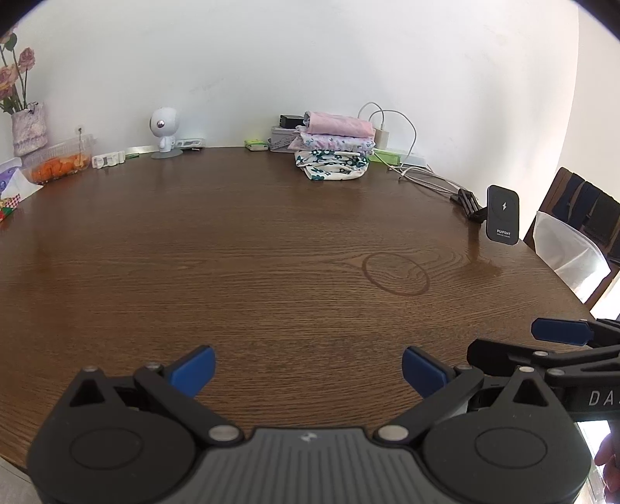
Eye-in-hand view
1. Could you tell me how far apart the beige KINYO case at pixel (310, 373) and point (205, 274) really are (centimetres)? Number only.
Not in this picture.
